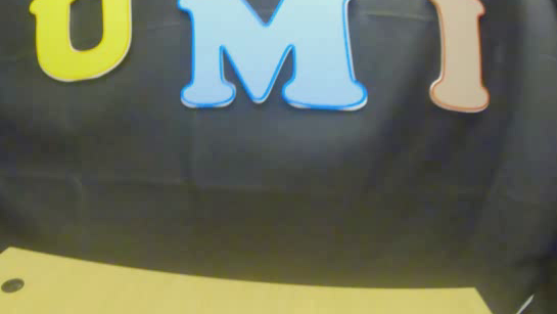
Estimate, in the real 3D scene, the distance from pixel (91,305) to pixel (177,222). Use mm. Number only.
286
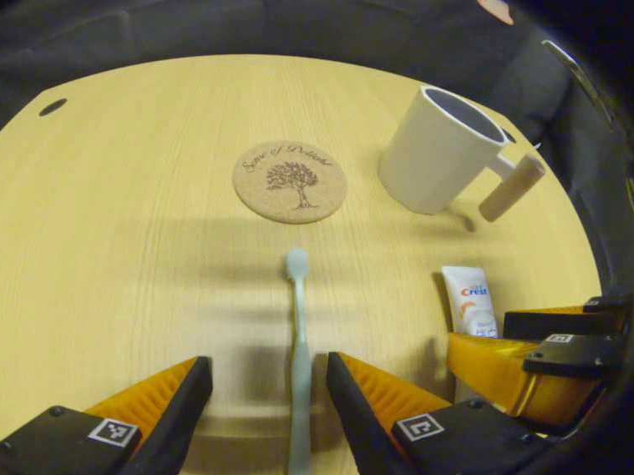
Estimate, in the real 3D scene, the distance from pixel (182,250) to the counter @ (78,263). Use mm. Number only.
89
